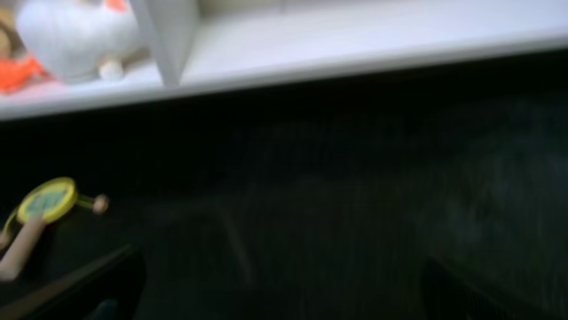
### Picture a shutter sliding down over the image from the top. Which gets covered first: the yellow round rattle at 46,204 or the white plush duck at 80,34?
the white plush duck

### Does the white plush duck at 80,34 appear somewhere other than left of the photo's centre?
no

